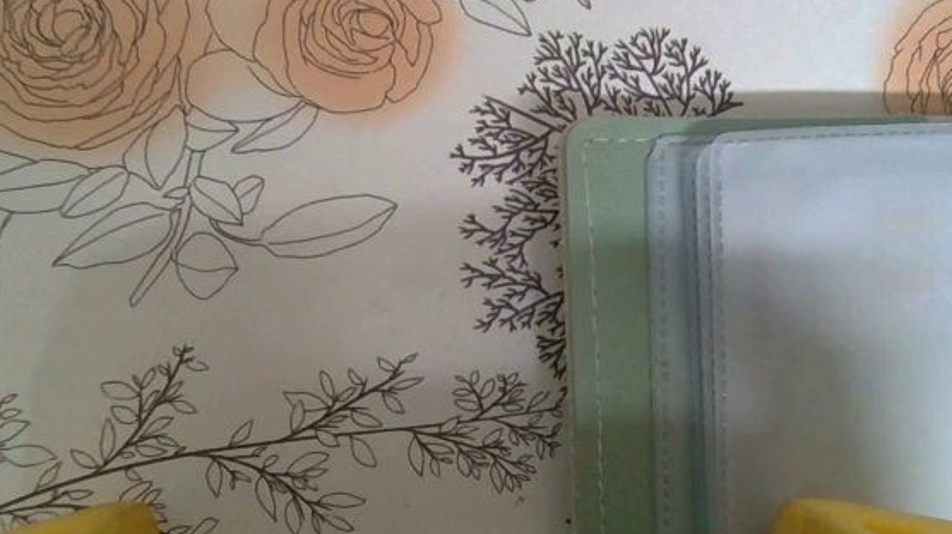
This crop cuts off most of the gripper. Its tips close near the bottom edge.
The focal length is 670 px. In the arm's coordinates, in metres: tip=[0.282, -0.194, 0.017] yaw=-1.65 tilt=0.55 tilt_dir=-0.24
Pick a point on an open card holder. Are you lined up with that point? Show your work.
Open card holder: at (608, 387)
Spot straight below the gripper: (485, 518)
Gap right in the image ≈ 0.017 m
Gap up in the image ≈ 0.019 m
Image right, in the arm's axes = (cos(yaw), sin(yaw)) = (cos(-1.65), sin(-1.65)) = (-0.079, -0.997)
Image up, in the arm's axes = (-sin(yaw), cos(yaw)) = (0.997, -0.079)
Move = gap right × image right + gap up × image up = 0.017 × (-0.079, -0.997) + 0.019 × (0.997, -0.079) = (0.018, -0.018) m
New position = tip + move = (0.282, -0.194) + (0.018, -0.018) = (0.300, -0.212) m
Length of the move = √(0.018² + (-0.018)²) = 0.025 m
Lined up (within 0.02 m)? 0.025 ≥ 0.02, so no
